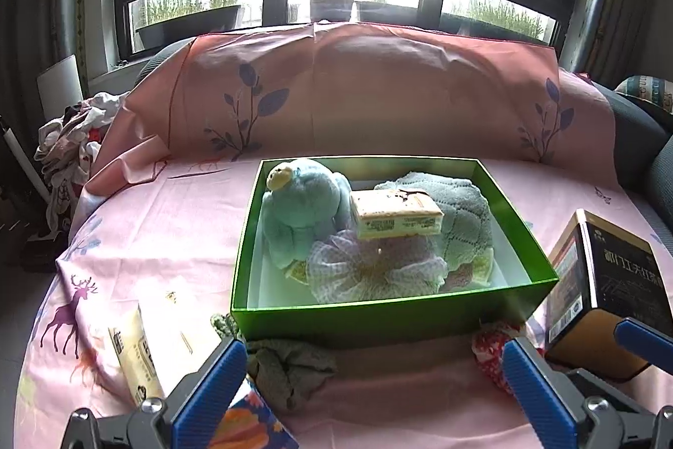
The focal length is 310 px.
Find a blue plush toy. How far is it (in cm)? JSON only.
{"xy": [303, 206], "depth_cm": 26.6}
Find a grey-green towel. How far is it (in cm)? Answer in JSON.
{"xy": [465, 211], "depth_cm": 31.1}
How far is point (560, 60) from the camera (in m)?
1.027
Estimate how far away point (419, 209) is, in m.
0.252
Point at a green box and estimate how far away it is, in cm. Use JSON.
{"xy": [392, 316], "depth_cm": 22.2}
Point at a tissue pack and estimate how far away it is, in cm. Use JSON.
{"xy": [397, 219], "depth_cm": 24.8}
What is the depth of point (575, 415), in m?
0.061
